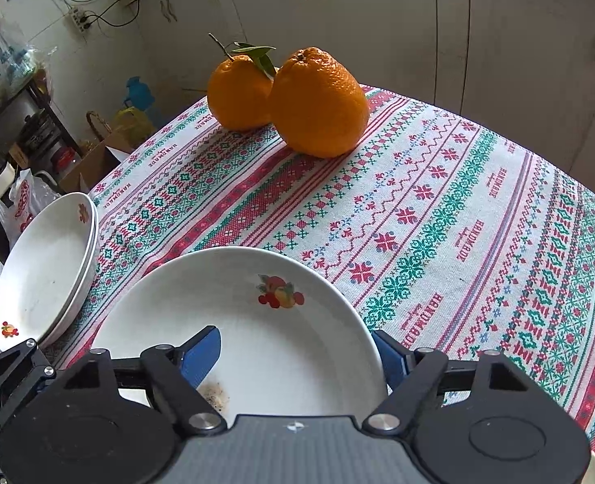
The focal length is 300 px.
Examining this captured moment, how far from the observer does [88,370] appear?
71 millimetres

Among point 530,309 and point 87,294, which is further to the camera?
point 87,294

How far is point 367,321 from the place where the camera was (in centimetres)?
16.7

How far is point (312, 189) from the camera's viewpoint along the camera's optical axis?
233 millimetres

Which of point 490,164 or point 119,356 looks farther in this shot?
point 490,164

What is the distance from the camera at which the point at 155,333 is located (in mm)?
156

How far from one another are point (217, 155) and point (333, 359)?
0.231 metres

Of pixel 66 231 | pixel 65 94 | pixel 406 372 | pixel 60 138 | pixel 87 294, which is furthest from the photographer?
pixel 65 94

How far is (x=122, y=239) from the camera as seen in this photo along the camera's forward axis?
247 millimetres

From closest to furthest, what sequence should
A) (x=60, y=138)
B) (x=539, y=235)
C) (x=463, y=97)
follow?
1. (x=539, y=235)
2. (x=463, y=97)
3. (x=60, y=138)

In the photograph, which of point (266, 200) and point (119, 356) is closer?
point (119, 356)

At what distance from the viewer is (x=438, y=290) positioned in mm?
169

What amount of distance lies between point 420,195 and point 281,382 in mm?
162

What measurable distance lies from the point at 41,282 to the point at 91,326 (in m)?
0.103

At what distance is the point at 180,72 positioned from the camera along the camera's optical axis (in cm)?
141.8

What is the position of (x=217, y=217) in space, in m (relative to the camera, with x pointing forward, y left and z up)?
(0.237, 0.064, 0.020)

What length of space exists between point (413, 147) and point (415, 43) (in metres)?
0.659

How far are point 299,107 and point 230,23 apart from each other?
1.110m

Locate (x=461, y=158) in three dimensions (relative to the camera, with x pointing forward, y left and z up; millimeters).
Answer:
(227, -140, 74)

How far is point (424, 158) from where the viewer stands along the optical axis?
233 millimetres

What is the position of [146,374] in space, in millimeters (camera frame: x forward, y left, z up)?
(76, 45, -39)

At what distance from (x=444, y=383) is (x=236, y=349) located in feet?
0.349

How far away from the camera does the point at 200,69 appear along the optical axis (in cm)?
130.6
